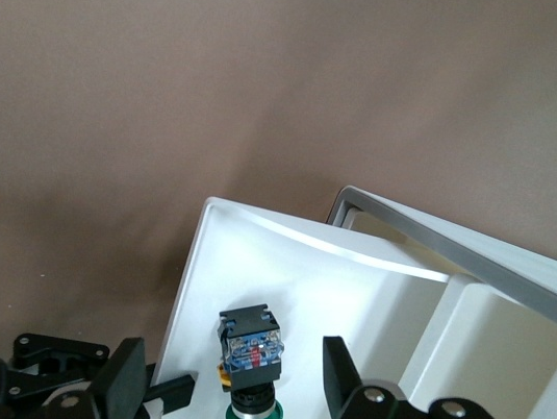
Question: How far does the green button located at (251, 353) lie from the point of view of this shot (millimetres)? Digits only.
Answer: 233

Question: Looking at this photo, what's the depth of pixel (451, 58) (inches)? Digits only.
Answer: 13.7

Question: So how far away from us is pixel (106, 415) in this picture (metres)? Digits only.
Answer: 0.115

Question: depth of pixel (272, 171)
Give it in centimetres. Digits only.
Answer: 33.2

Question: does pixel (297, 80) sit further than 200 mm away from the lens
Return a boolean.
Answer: true

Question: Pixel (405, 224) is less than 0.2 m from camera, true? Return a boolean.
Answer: false

